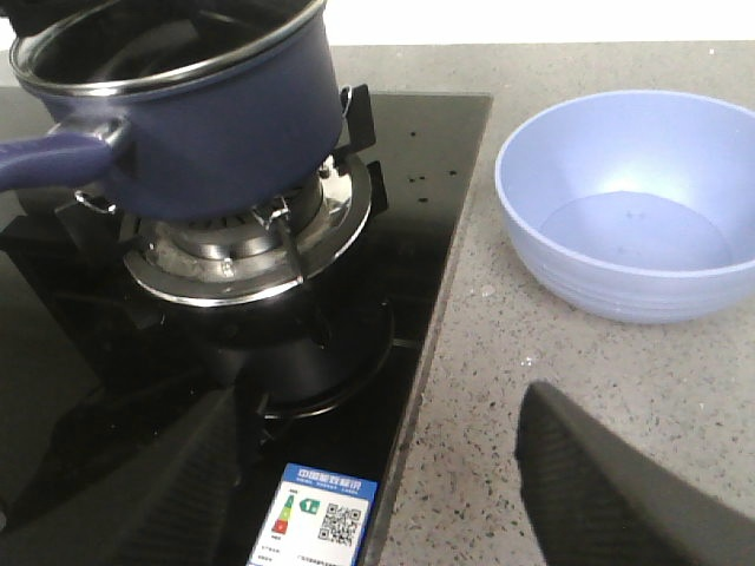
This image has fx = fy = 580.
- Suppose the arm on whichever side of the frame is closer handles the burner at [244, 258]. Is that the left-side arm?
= yes
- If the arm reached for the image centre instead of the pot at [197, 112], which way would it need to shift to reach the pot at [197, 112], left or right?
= left
